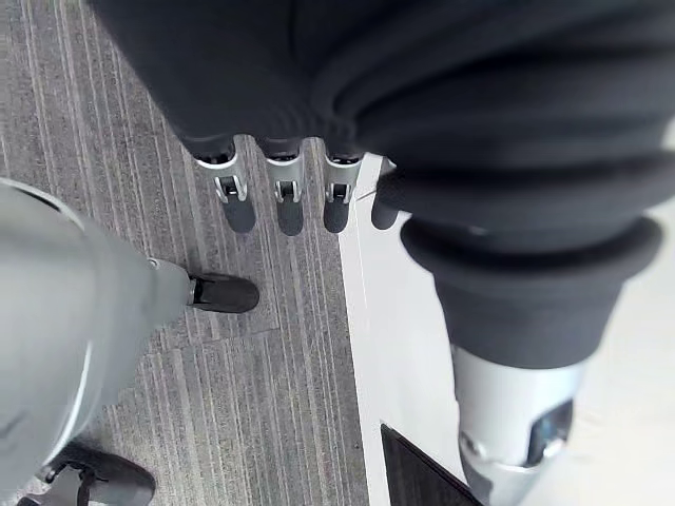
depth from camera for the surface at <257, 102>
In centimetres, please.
7.3
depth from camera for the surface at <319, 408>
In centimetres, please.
64.3
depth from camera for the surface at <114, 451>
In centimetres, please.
51.6
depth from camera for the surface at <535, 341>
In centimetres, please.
7.3
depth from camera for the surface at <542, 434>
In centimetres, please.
8.7
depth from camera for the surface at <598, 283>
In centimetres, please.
6.9
